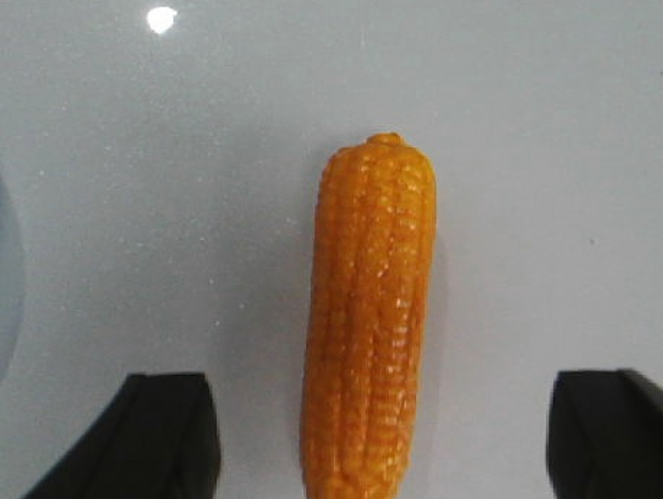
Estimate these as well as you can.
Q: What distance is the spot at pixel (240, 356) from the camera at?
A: 27.5 cm.
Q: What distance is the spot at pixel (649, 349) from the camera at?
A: 28.3 cm.
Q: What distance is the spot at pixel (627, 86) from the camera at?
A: 30.8 cm.
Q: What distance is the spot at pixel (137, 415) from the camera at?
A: 10.0 cm.
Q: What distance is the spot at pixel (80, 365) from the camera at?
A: 27.2 cm.
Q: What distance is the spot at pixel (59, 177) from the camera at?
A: 28.7 cm.
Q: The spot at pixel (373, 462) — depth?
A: 23.1 cm.
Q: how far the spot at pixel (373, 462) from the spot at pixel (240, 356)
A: 7.1 cm.
